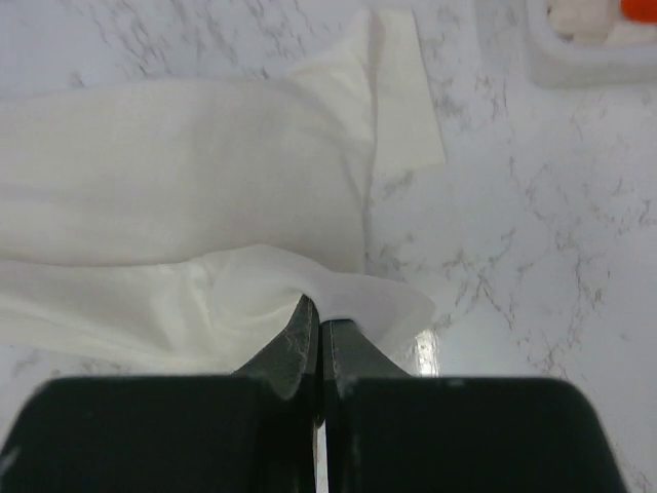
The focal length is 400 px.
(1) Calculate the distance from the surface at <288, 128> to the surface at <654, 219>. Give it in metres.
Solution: 0.348 meters.
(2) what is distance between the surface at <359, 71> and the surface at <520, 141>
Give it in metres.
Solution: 0.173 meters.
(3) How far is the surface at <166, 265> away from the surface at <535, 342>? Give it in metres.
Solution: 0.331 meters.
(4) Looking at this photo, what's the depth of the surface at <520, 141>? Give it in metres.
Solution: 0.387 meters.
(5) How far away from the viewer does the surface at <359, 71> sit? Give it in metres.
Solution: 0.403 meters.
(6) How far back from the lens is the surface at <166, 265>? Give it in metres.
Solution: 0.340 meters.
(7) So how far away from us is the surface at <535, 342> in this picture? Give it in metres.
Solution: 0.358 meters.
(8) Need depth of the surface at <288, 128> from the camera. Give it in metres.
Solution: 0.393 meters.
